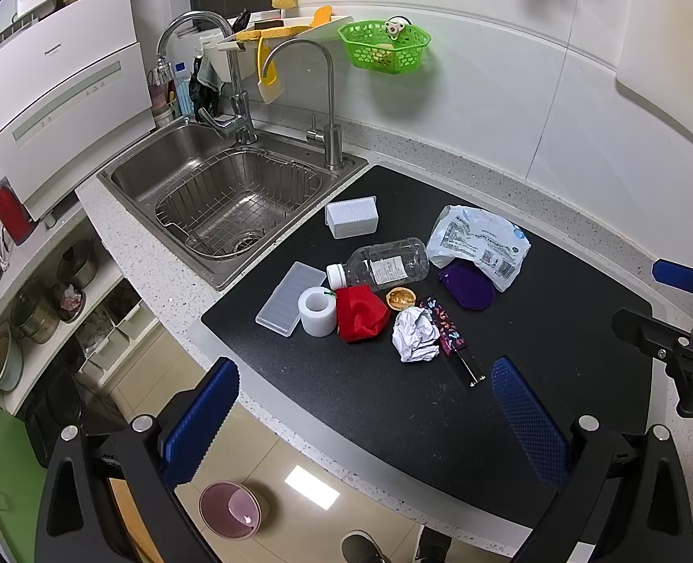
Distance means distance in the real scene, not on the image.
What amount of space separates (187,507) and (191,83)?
1.483 m

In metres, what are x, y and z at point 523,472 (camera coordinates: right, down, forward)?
(0.192, 0.216, 0.246)

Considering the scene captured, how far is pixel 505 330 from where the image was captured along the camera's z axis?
36.0 centimetres

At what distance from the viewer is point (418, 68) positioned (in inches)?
17.37

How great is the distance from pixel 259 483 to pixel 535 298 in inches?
41.93

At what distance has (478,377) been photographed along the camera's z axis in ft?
1.056

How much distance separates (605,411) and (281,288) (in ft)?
1.572

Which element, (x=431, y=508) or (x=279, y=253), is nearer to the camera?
(x=431, y=508)

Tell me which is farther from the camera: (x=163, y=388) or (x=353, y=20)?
(x=163, y=388)

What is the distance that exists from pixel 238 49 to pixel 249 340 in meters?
0.518

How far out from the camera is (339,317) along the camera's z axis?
33.6 cm

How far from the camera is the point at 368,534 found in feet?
2.555

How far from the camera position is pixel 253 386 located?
0.327m

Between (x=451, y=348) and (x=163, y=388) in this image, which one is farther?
(x=163, y=388)

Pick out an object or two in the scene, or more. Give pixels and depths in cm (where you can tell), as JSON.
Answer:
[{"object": "flat translucent lid", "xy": [291, 298]}, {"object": "crumpled red cloth", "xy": [361, 314], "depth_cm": 33.6}, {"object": "white tape roll", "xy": [318, 311], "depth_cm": 35.5}, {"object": "clear plastic bottle", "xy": [384, 268]}, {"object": "black mat", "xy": [413, 424], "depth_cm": 29.7}, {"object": "small brown shell-like scrap", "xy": [401, 298], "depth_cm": 38.6}]

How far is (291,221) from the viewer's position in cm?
48.5

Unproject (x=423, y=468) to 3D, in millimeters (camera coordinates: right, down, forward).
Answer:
(77, 195, 266)

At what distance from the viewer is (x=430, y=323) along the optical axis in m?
0.333
